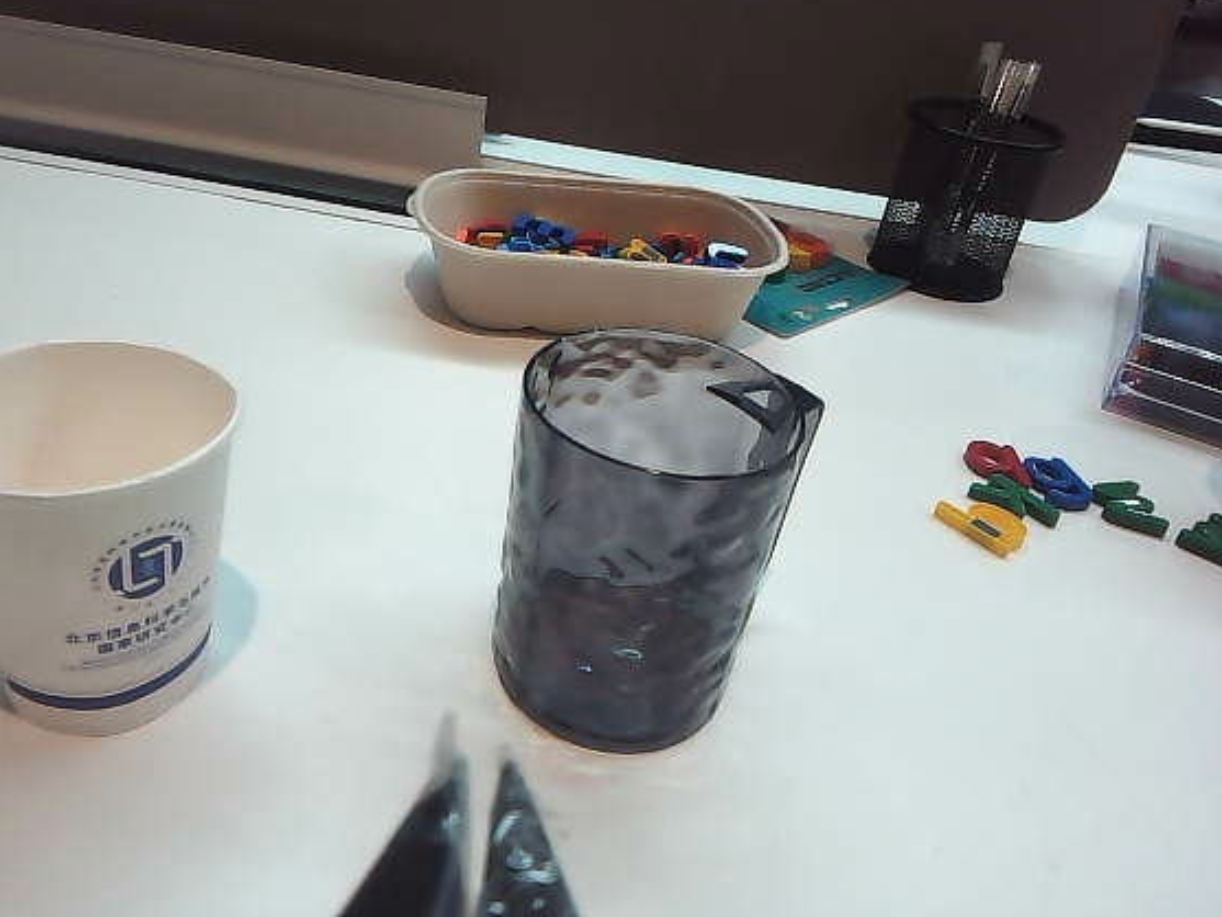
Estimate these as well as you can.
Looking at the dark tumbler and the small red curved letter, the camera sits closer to the dark tumbler.
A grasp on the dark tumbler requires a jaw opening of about 0.07 m.
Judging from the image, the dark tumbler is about 0.12 m long.
